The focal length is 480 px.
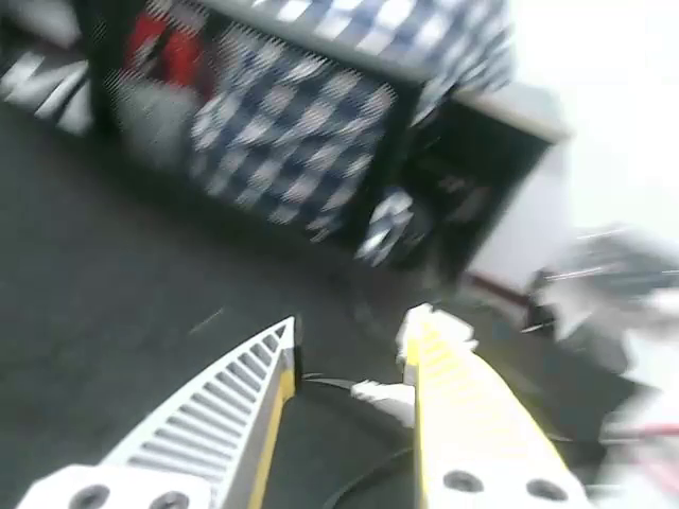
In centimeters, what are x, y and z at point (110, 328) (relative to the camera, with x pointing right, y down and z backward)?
(-15.5, 5.6, -34.5)

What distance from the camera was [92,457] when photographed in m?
0.269

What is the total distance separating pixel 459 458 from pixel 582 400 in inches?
17.44

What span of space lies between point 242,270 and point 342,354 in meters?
0.122

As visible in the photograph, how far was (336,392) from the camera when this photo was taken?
361mm

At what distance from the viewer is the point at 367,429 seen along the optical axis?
1.123 ft

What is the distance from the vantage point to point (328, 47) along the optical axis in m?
0.484

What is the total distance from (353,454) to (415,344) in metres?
0.241

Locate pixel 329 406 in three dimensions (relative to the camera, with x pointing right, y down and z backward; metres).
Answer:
(0.001, 0.114, -0.348)

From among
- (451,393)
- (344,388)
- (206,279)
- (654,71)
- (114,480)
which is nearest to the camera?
(114,480)

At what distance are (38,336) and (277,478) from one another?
182 mm

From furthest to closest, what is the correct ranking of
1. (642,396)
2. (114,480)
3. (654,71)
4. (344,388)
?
(654,71), (642,396), (344,388), (114,480)

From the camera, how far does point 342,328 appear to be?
42.1 centimetres

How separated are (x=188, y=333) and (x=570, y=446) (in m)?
0.320

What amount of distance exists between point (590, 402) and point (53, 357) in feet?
1.474

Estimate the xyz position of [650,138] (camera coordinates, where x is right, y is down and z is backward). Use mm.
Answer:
(769, -264, -1153)

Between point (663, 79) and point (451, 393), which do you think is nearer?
point (451, 393)

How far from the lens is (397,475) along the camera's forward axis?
0.321 metres

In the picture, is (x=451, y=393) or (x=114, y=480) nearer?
(x=114, y=480)

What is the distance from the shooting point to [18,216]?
40.7 centimetres

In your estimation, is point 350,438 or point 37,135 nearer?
point 350,438

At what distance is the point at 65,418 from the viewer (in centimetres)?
28.2

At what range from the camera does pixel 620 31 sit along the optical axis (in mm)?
1070
